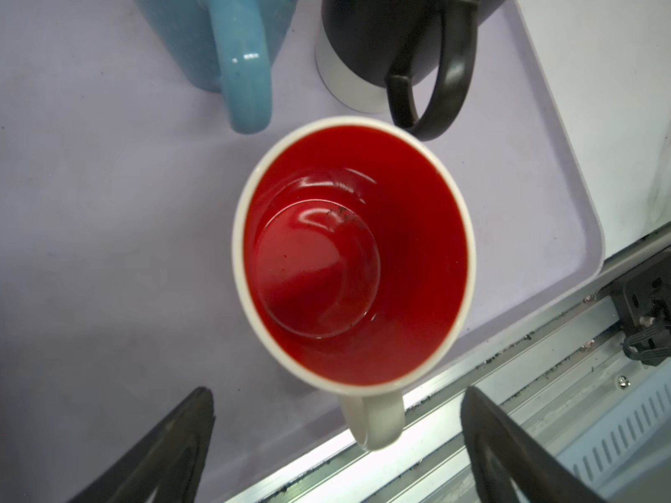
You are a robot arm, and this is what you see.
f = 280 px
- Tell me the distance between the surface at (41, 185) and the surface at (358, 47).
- Somewhere around 0.166 metres.
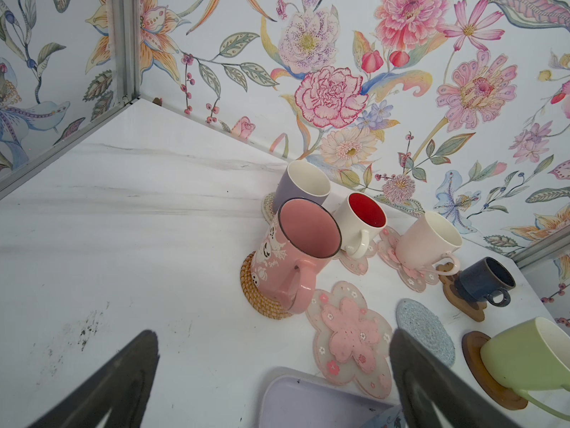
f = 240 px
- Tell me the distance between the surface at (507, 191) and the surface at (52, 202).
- Somewhere around 0.977 metres.
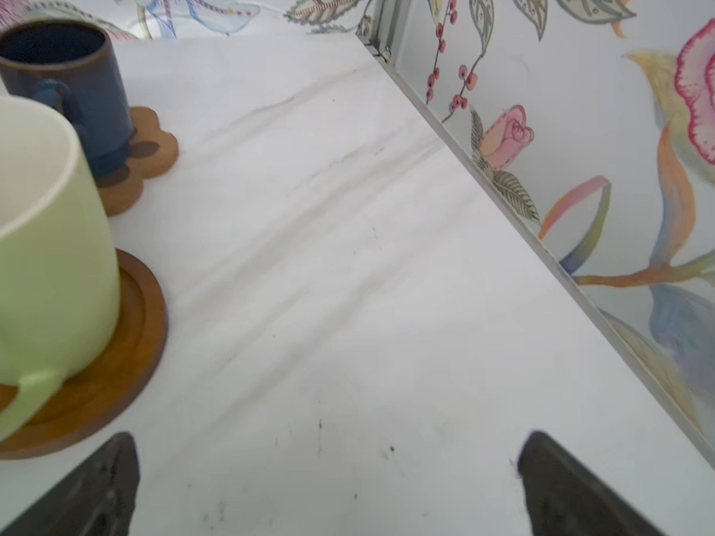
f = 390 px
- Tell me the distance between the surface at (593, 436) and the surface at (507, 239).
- Somewhere around 0.134 metres.
